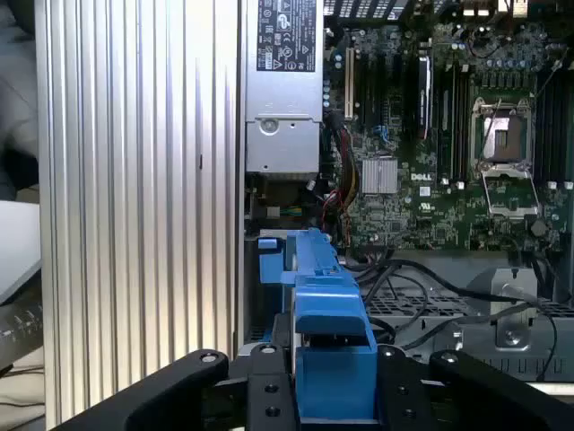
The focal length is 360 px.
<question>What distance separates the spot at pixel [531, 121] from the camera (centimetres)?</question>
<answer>Close to 44.5 cm.</answer>
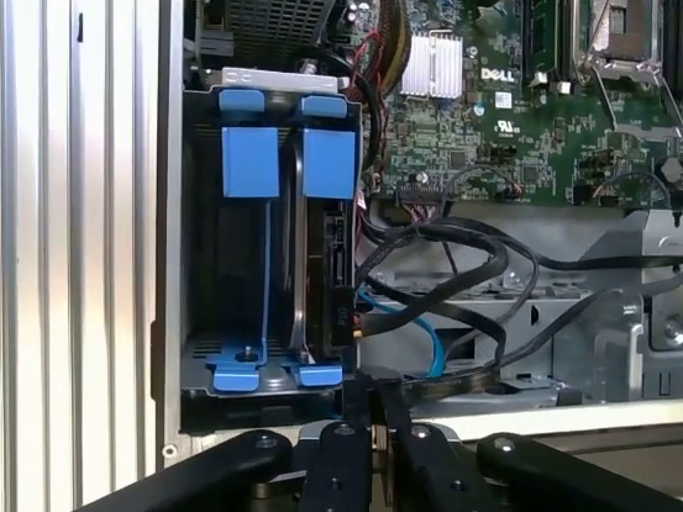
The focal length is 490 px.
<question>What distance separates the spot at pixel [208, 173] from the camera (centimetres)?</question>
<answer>Close to 30.8 cm.</answer>
